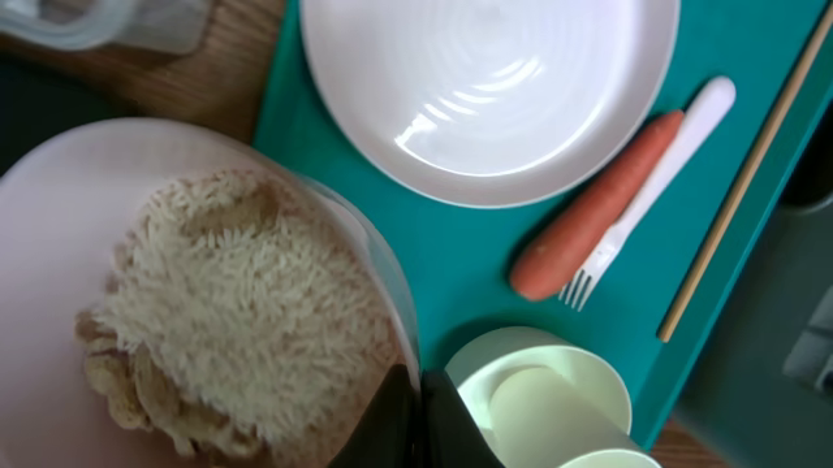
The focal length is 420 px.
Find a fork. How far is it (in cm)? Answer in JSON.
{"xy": [712, 103], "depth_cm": 23.7}
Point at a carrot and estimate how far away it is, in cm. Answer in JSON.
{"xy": [551, 260], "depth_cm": 23.3}
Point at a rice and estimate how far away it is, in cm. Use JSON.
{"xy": [244, 297], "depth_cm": 11.0}
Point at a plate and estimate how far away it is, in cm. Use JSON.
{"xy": [490, 92], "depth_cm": 22.7}
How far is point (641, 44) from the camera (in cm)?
21.8
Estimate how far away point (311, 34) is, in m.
0.196
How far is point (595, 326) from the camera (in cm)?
27.7
